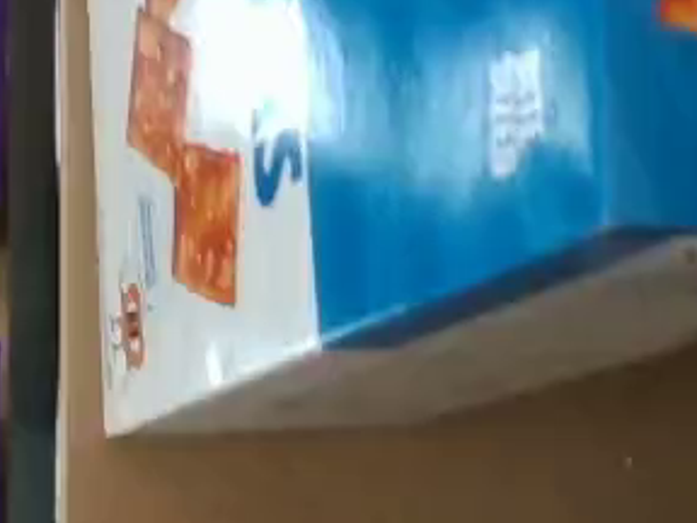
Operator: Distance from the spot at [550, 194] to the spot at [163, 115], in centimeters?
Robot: 14.6 centimeters
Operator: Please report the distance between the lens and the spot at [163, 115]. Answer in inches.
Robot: 11.2 inches
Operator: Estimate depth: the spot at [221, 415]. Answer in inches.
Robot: 11.6 inches
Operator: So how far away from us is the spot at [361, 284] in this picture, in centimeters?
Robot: 19.7 centimeters
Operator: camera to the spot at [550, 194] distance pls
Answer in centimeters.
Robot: 15.1 centimeters
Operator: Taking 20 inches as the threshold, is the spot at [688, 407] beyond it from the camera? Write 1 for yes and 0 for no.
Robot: 0
